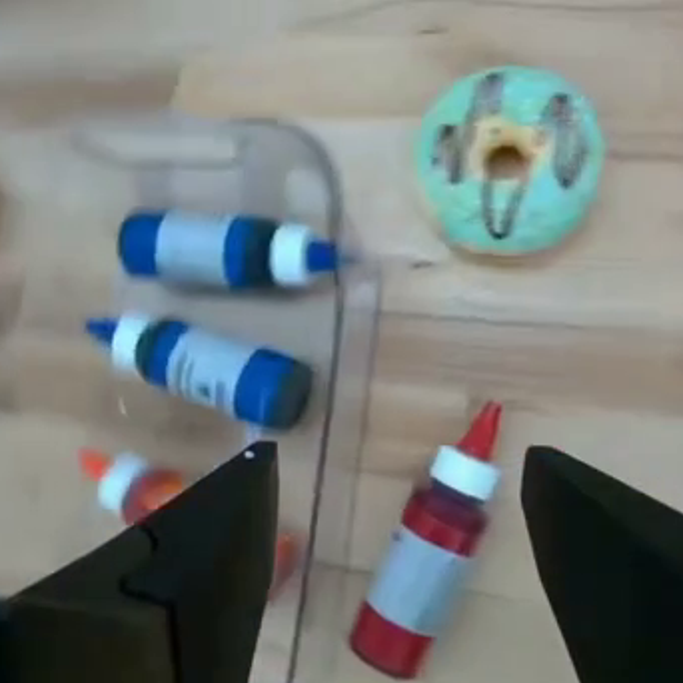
Suppose the image is mirrored so that its left and right trade places. Is the blue-capped bottle @ (192, 248) then on the left or right side?
right

Which side edge, left or right, could the blue-capped bottle @ (192, 248) reach only after the longer sideways trip?
right

From the camera's angle, does the blue food-colour bottle @ (242, 378) head right if it's pushed at the teal-iced donut?
yes

Moving the red nozzle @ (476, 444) which way, right or left, would make it less off-centre in the picture?
left

If the photo were cut along a vertical line running between the teal-iced donut and the blue food-colour bottle @ (242, 378), which piece would hold the teal-iced donut, the right or left one?
right

If fog creeps into the image from the top edge, which of the teal-iced donut or the red nozzle is swallowed first?
the teal-iced donut

